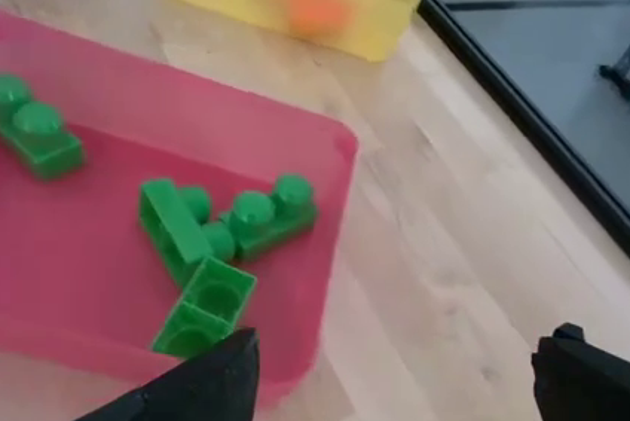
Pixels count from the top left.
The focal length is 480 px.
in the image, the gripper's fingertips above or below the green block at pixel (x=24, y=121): Below
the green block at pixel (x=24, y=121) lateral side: Left
